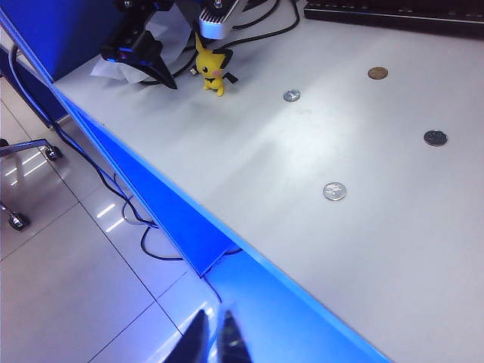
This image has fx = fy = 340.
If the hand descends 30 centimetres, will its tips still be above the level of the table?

No.

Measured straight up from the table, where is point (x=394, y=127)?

It's 0.0 centimetres up.

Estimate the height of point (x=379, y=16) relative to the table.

Its height is 1.6 centimetres.

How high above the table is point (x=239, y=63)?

Its height is 0.0 centimetres.

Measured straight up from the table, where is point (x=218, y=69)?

Its height is 3.2 centimetres.

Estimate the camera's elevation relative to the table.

It's 24.6 centimetres up.

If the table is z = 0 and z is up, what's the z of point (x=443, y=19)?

Its height is 2.2 centimetres.

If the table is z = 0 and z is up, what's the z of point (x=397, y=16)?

Its height is 1.9 centimetres.

